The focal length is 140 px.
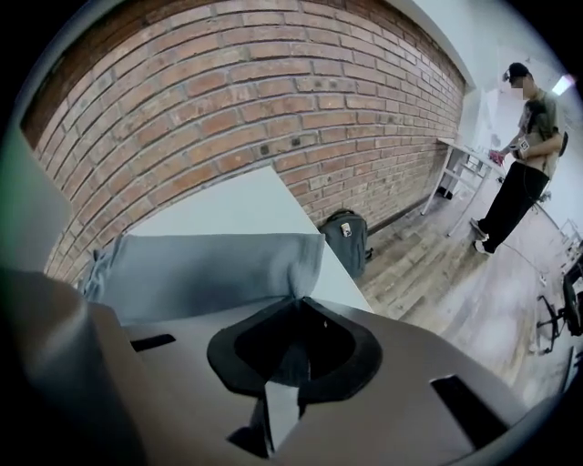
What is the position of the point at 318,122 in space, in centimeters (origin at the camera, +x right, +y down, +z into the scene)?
(6.5, -37.3, 38.7)

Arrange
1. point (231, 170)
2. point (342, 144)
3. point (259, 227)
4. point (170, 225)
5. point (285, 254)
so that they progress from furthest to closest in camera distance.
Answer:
point (342, 144) > point (231, 170) > point (170, 225) > point (259, 227) > point (285, 254)

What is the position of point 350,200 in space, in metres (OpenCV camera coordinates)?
(0.272, -0.172, 0.694)

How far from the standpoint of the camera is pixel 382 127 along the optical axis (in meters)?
0.479

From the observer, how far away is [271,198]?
0.221 meters

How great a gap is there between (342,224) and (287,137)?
46.4 cm

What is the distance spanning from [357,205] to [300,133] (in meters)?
0.511

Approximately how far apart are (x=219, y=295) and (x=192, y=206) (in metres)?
0.242

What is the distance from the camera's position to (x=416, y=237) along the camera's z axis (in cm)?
99.1

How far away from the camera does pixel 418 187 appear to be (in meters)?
0.972

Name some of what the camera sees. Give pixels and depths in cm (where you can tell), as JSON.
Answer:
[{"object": "wooden floor", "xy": [428, 282]}, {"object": "dark backpack", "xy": [344, 236], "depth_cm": 68.9}, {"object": "sleeve", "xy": [214, 270], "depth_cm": 13.4}, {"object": "person", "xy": [519, 154]}]

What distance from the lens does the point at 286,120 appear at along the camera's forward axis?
13.76 inches

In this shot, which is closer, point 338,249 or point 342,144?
point 342,144

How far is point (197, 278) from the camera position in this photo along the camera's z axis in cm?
13.1

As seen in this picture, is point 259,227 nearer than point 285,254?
No

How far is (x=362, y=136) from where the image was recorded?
1.561 feet

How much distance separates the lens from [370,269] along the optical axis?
887mm

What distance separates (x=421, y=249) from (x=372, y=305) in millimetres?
657
